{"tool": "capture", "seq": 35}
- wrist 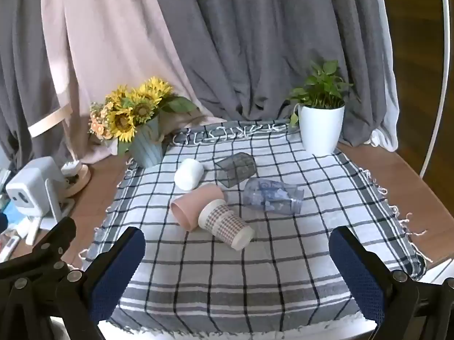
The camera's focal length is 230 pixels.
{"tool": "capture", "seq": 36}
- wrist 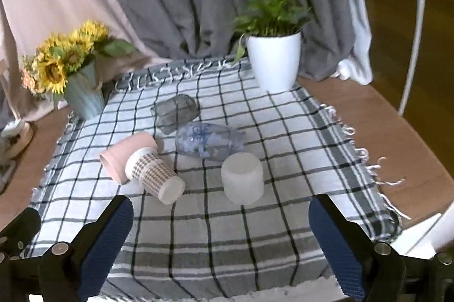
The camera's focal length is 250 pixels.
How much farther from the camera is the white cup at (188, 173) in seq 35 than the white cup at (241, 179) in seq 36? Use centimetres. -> 20.5
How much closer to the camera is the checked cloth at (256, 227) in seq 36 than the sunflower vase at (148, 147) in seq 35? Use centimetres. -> 31.5
